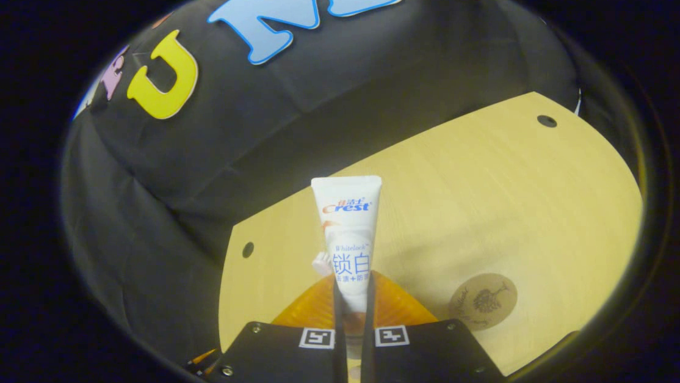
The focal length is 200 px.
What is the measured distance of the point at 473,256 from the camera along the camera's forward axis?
22.0 cm

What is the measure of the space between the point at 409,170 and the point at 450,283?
0.924 ft

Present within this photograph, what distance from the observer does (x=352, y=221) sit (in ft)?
0.352

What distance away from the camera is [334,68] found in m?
0.321

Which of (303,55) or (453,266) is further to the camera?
(303,55)

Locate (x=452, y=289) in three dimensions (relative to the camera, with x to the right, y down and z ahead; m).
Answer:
(0.153, 0.153, 0.206)

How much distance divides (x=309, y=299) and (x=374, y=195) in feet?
0.270

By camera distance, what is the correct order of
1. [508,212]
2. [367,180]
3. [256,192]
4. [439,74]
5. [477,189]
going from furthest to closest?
[256,192] → [439,74] → [477,189] → [508,212] → [367,180]

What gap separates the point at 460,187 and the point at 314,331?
34.6 centimetres

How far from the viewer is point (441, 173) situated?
35.6 centimetres

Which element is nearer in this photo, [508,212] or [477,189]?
[508,212]

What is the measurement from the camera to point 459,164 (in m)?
0.343

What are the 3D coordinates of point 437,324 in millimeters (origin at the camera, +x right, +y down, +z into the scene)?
(43, 68, 61)

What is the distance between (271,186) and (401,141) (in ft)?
1.265

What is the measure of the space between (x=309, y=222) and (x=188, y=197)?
46.0cm

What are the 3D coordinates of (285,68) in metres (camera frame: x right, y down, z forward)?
(-0.113, -0.281, 0.313)

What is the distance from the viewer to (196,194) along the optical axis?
52.5 centimetres

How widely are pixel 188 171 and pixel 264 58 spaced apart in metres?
0.426

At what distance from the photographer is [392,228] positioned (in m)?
0.335

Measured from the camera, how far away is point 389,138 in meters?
0.458

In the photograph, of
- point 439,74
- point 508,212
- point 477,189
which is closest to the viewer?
point 508,212

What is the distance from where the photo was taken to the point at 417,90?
35.8 cm

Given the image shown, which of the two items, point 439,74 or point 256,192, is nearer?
point 439,74
